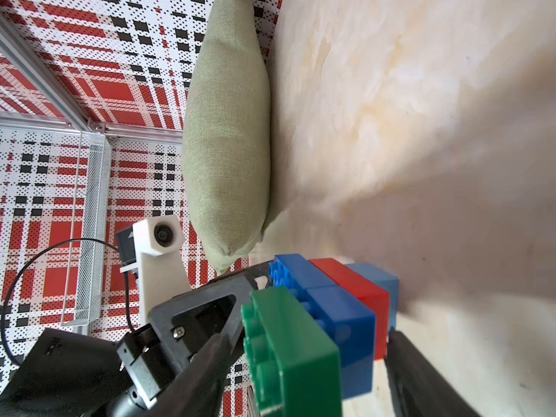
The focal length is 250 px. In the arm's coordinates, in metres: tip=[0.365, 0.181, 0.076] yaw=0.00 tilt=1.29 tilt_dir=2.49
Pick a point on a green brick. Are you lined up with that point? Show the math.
Green brick: at (293, 358)
Going straight down, the gripper lands at: (441, 335)
Error right in the image: about 0.028 m, after correcting for the viewing angle (in raw pixels, the point is left of the landing spot)
Error up in the image: about 0.009 m, after correcting for the viewing angle (in raw pixels, the point is below the landing spot)
Image right, in the arm's axes = (cos(yaw), sin(yaw)) = (cos(0.00), sin(0.00)) = (1.000, 0.000)
Image up, in the arm's axes = (-sin(yaw), cos(yaw)) = (0.000, 1.000)
Move = error right * image right + error up * image up = 0.028 * (1.000, 0.000) + 0.009 * (0.000, 1.000) = (0.028, 0.009) m
Goal = tip + move = (0.365, 0.181) + (0.028, 0.009) = (0.393, 0.190) m
Distance to move = sqrt(0.028^2 + 0.009^2) = 0.029 m
Lined up (within 0.02 m)? 0.029 >= 0.02, so no
